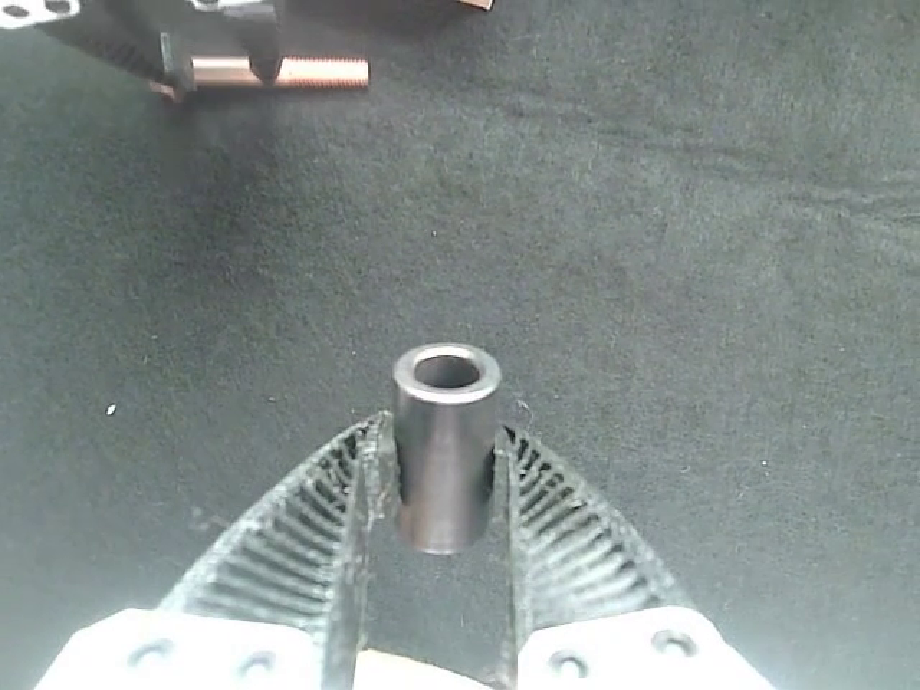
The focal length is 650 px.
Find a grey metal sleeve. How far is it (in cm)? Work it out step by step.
Location: (444, 460)
Edge pixels: (447, 342), (447, 554)
Size in the image = 554 - 342 = 212 px
True size ≈ 4.2 cm
Distance from the camera = focal length * true size / size in the image = 650 * 4.2 / 212 = 12.9 cm
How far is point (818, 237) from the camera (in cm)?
24.3
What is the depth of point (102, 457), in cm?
23.6
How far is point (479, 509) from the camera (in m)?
0.128
